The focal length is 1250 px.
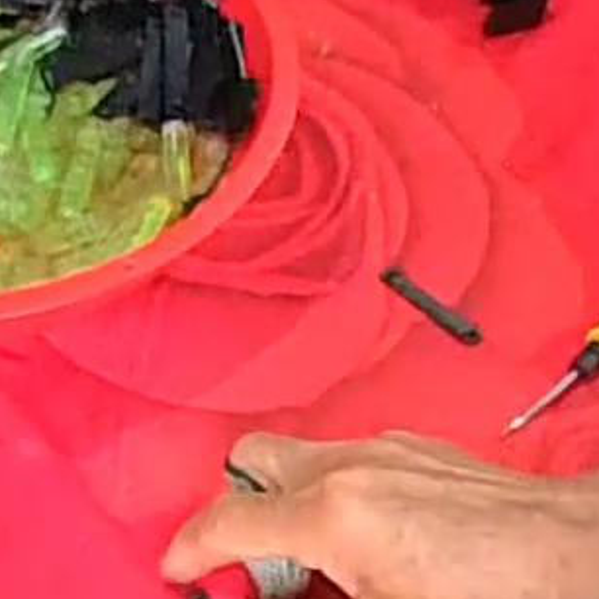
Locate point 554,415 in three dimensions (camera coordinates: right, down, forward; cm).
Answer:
(9.3, 4.3, 47.2)

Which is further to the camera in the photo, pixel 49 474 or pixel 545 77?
pixel 545 77

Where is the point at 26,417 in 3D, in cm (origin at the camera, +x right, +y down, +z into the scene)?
(-9.9, 4.3, 44.3)

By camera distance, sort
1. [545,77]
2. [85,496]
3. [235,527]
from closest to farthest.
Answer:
[235,527] < [85,496] < [545,77]

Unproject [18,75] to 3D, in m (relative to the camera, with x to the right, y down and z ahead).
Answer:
(-0.111, -0.089, 0.491)

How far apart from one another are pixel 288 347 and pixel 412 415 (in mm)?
52

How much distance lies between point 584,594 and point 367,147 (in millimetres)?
257

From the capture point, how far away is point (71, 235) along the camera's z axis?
47.2 centimetres

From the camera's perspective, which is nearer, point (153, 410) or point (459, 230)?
point (153, 410)

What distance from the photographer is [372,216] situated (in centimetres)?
52.4

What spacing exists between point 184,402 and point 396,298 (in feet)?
0.32

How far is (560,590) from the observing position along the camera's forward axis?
350mm

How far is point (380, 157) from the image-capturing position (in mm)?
552

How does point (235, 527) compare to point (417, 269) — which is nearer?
point (235, 527)

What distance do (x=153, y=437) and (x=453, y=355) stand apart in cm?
12.0

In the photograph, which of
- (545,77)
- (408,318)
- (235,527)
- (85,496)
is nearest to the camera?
(235,527)

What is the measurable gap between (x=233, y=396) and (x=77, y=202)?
100 mm

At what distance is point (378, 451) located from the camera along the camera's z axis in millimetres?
373

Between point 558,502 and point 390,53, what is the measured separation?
0.29m

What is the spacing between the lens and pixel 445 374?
1.563 ft

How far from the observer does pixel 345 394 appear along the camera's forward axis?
464 mm

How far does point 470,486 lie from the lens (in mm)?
367

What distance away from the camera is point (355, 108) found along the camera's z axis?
573 mm
